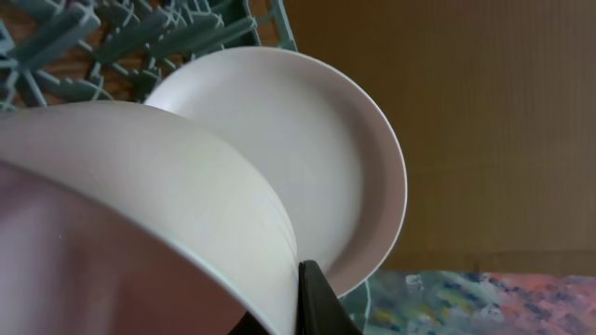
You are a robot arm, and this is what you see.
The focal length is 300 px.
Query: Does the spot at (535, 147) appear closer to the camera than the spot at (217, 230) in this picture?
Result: Nope
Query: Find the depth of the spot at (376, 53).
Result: About 44.9 cm
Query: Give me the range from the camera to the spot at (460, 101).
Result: About 43.3 cm
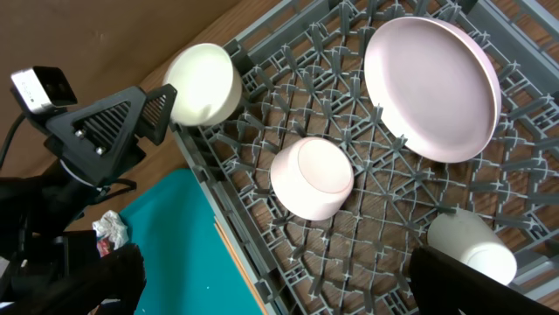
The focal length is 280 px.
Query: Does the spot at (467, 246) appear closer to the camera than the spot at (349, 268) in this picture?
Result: Yep
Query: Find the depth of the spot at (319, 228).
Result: About 45.4 cm
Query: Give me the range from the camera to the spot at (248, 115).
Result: About 43.8 cm
